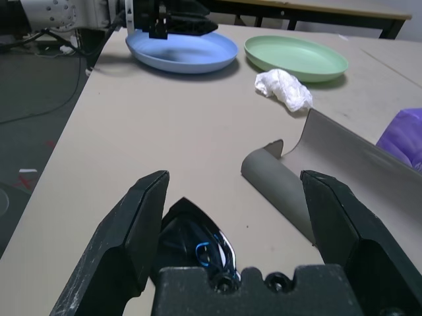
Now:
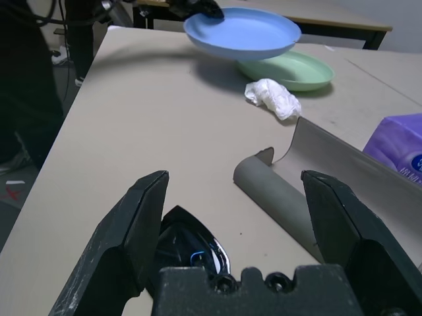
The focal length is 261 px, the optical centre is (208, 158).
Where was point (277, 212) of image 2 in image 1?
[285, 206]
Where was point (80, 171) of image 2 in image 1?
[87, 161]
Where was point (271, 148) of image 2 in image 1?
[281, 140]
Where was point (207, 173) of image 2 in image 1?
[214, 165]
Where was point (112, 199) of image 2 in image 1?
[118, 189]
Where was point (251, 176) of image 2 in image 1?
[259, 169]
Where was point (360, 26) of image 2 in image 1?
[377, 14]
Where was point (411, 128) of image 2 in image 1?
out of view
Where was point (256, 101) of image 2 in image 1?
[266, 92]
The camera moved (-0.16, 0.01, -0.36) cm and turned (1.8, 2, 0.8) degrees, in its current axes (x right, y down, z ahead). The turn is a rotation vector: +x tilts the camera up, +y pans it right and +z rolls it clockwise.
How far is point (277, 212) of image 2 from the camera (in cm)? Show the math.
Same point in image 1: (285, 206)
Lens distortion: small
With the camera's turn undone = (285, 206) rotated by (-1.8, -2, -0.8) degrees = (276, 213)
Shift in x = 276 - 277 = -1 px, too small to triangulate
Depth by eye ~ 21.8 cm
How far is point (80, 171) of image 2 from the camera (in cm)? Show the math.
Same point in image 1: (87, 161)
Lens distortion: small
With the camera's turn undone = (87, 161) rotated by (-1.8, -2, -0.8) degrees = (76, 171)
Shift in x = 76 - 80 = -4 px, too small to triangulate
Depth by eye ~ 23.5 cm
